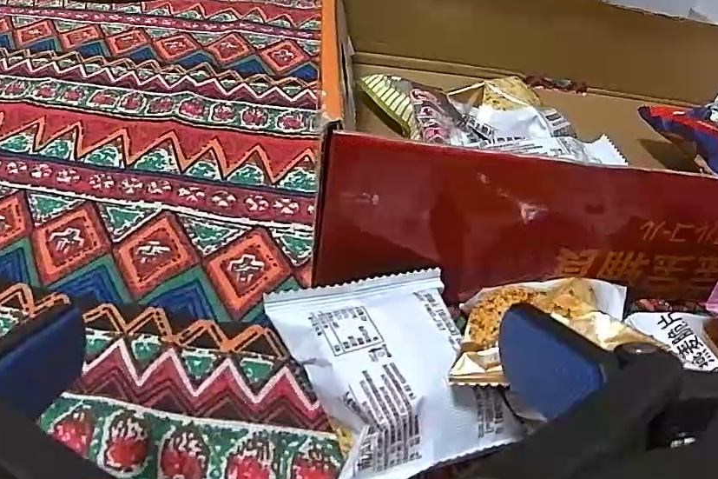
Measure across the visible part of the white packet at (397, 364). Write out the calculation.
True size: about 4.4 cm
Endpoints: (317, 398), (459, 339)
Size in the image = sqrt((459 - 317)^2 + (398 - 339)^2) = 154 px
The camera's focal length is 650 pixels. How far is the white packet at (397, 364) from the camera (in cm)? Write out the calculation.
Distance = focal length * true size / size in the image = 650 * 4.4 / 154 = 18.6 cm
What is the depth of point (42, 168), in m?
0.286
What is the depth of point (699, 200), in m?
0.199
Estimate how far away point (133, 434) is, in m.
0.173
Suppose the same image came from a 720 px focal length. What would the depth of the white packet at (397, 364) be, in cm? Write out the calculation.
Distance = focal length * true size / size in the image = 720 * 4.4 / 154 = 20.6 cm
